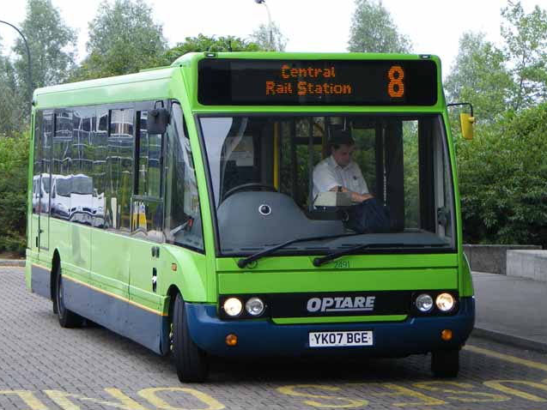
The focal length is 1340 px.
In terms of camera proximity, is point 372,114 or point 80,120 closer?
point 372,114

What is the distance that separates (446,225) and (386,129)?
2.90 ft

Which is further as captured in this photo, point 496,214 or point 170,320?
point 496,214

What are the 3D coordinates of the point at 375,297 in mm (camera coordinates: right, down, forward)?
(770, 696, 10110)

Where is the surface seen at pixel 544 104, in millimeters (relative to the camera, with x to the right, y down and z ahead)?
(5901, -2194, 29162)

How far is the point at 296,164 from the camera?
1023 cm

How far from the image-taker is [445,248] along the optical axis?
33.7ft

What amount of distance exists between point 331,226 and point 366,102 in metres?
1.03

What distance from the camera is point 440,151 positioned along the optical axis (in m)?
10.5

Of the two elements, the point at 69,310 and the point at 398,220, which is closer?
the point at 398,220

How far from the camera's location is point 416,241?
10.3m

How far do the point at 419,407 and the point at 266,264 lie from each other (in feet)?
5.26

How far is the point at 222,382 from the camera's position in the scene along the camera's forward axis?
10.5m

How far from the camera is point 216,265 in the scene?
980cm

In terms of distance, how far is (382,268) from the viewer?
33.2 ft

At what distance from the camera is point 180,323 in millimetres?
10273

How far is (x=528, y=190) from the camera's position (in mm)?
24895

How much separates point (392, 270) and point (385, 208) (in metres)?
0.53

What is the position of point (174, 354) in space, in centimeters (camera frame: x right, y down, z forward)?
(-76, 116, 1037)

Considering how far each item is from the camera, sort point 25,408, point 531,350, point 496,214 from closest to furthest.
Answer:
point 25,408, point 531,350, point 496,214

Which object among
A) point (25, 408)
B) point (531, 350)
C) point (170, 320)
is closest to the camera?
point (25, 408)

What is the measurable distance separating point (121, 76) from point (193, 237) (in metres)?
3.33

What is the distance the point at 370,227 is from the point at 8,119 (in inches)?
2604
